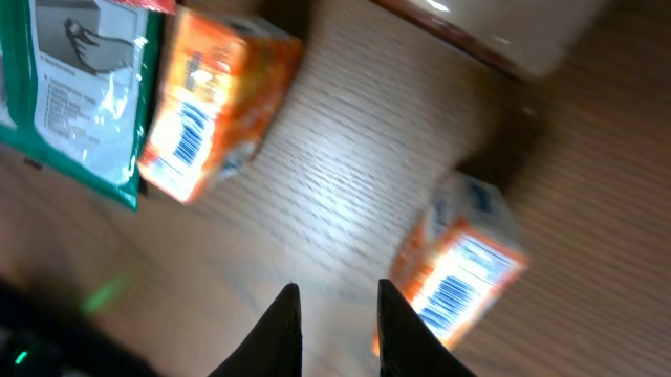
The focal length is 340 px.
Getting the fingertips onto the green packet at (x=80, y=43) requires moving 0.127m to the left, 0.067m up and 0.111m forward.
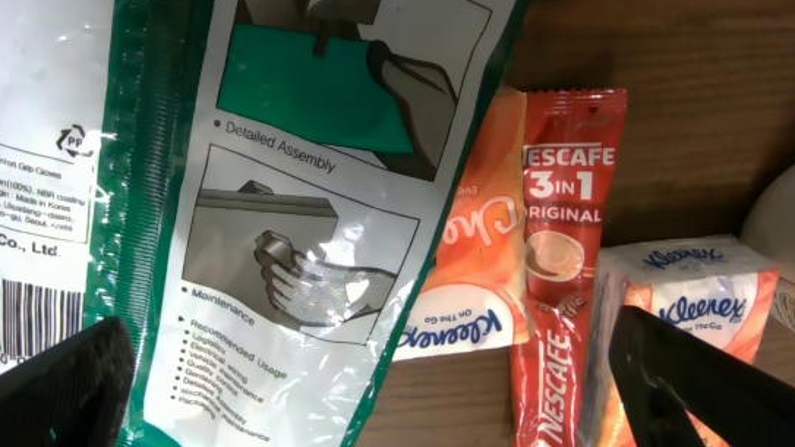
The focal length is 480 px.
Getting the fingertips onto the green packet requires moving 0.038m to the left, 0.022m up and 0.028m forward.
